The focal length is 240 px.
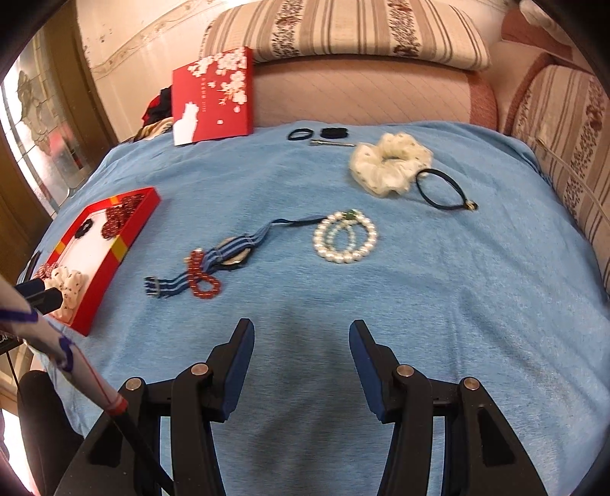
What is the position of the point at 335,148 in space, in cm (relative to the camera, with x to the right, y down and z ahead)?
(5.7, -19.4, 36.0)

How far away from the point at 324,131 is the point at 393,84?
231 mm

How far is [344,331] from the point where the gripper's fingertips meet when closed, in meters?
0.058

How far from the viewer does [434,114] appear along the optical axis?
40.4 cm

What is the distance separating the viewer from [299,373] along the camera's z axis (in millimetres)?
157

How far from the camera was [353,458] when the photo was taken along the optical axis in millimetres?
112

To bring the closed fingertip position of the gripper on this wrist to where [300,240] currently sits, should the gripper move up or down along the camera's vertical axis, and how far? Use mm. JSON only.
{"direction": "up", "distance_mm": 61}

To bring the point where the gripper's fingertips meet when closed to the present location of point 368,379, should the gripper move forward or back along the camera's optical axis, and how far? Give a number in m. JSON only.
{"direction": "back", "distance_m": 0.046}

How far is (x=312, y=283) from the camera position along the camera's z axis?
0.208 metres

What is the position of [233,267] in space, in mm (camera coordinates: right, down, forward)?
(-70, 4, 233)

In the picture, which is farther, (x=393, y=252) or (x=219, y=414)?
(x=393, y=252)

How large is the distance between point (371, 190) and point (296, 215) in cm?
9.5

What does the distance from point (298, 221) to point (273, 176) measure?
0.318 ft

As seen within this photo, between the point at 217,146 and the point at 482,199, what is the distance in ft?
1.664

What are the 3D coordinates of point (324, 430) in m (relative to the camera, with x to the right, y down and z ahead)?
(0.015, 0.112, 0.128)

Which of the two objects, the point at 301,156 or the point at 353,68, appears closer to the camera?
the point at 301,156

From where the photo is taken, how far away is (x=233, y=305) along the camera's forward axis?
0.670ft

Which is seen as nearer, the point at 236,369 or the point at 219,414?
the point at 219,414

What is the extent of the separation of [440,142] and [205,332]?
492 millimetres

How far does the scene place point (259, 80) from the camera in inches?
17.99

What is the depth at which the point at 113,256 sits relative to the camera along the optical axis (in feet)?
0.804

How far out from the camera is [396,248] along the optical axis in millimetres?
218

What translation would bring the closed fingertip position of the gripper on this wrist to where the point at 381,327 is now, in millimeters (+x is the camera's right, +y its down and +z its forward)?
(62, 14, 42)

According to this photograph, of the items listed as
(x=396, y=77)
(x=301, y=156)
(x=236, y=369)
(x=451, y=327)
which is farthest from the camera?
(x=396, y=77)

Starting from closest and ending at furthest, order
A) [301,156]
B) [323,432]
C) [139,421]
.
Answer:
1. [139,421]
2. [323,432]
3. [301,156]

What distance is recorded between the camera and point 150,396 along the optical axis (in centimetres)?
6.2

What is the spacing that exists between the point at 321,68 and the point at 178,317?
0.580m
